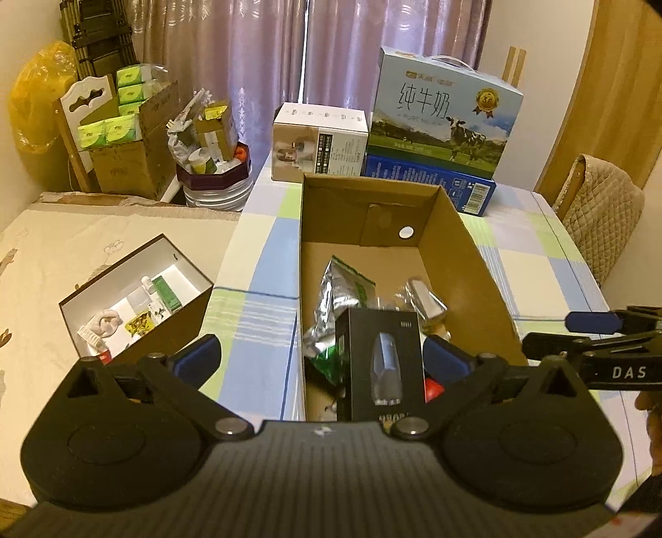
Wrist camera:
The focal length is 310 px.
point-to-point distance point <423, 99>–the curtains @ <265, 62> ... 120 centimetres
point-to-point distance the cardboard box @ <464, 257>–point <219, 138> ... 95 centimetres
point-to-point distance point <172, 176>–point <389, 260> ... 105 centimetres
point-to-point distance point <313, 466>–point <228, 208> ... 116 centimetres
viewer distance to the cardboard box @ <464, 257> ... 37 centimetres
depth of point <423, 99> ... 46 centimetres
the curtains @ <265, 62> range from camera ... 130 centimetres
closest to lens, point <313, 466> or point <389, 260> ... point <313, 466>
